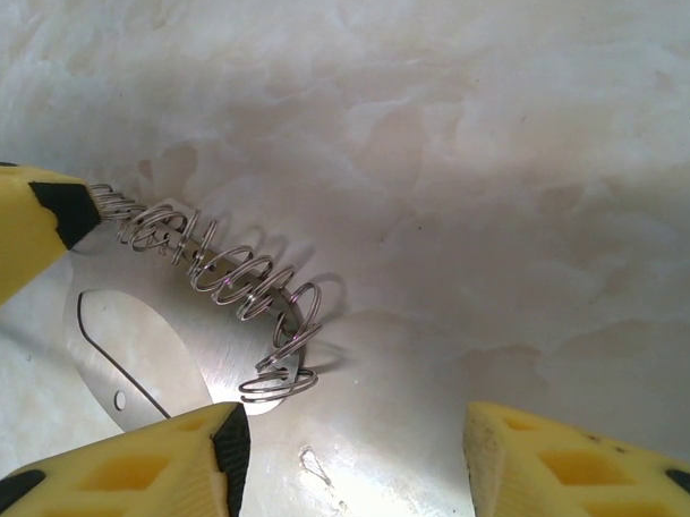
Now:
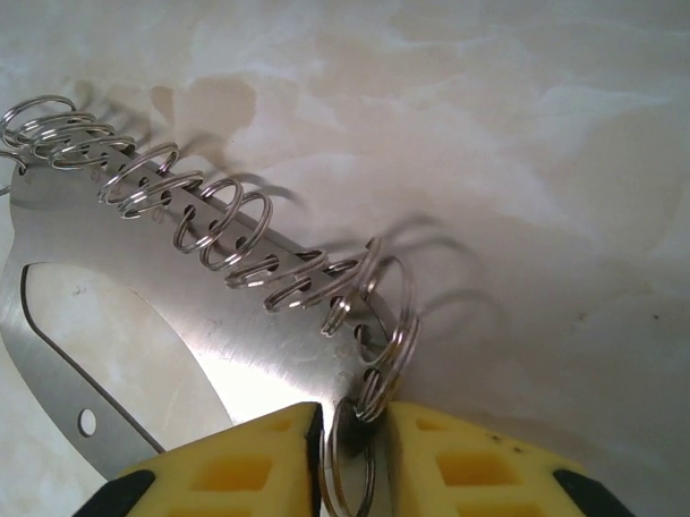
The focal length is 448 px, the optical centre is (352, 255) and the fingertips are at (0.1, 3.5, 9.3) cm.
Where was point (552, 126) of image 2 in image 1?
[354, 129]
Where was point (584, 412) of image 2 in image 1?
[391, 297]
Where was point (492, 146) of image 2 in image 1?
[326, 149]
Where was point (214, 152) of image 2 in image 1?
[178, 193]
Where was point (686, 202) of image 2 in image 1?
[425, 156]
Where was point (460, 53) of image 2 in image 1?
[303, 98]
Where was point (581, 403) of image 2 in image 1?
[389, 291]
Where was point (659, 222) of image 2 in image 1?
[414, 171]
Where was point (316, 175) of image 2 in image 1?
[234, 192]
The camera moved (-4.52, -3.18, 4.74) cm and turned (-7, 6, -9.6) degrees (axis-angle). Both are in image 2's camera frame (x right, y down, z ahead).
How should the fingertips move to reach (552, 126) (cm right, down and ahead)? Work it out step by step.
Match in image 1: (354, 129)
Lens distortion: small
With the camera's turn undone = (354, 129) rotated by (7, -6, 9.6) degrees = (333, 66)
Shift in x = 333 - 552 = -219 px
Pixels from centre = 333 - 352 = -19 px
Depth = (focal length · move right - pixels from centre · move ahead) / shift = (448 · (-4.52) - (-19) · 4.74) / (-219) = (-2024.96 - (-90.06)) / (-219) = -1934.9 / (-219) = 8.8 cm
Right of the camera = (x - centre x) · depth / focal length = (552 - 352) · 8.8 / 448 = 3.9 cm
Down from the camera = (y - centre y) · depth / focal length = (126 - 255) · 8.8 / 448 = -2.5 cm
From the fingertips = (right, down, depth) - fingertips = (3.9, -2.5, 8.8) - (0.1, 3.5, 9.3) = (3.8, -6.0, -0.5) cm
Is that point where the fingertips would close? no
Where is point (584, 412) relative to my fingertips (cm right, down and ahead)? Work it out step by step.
Match in image 1: (391, 297)
Lens distortion: small
With the camera's turn undone = (391, 297) rotated by (7, -6, 9.6) degrees = (341, 244)
Shift in x = 341 - 584 = -243 px
Pixels from centre = 341 - 352 = -11 px
Depth = (focal length · move right - pixels from centre · move ahead) / shift = (448 · (-4.52) - (-11) · 4.74) / (-243) = (-2024.96 - (-52.14)) / (-243) = -1972.82 / (-243) = 8.1 cm
Right of the camera = (x - centre x) · depth / focal length = (584 - 352) · 8.1 / 448 = 4.2 cm
Down from the camera = (y - centre y) · depth / focal length = (412 - 255) · 8.1 / 448 = 2.8 cm
From the fingertips = (right, down, depth) - fingertips = (4.2, 2.8, 8.1) - (0.1, 3.5, 9.3) = (4.1, -0.7, -1.2) cm
Is that point where the fingertips would close? maybe
